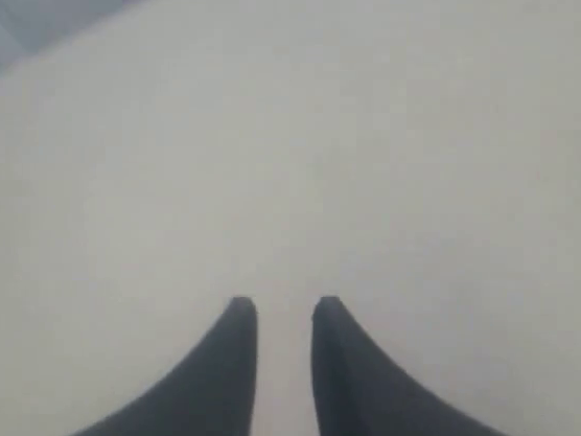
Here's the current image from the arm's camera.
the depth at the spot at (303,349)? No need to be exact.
29 centimeters

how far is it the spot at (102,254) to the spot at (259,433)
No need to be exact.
19 centimeters

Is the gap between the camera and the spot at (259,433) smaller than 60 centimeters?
yes

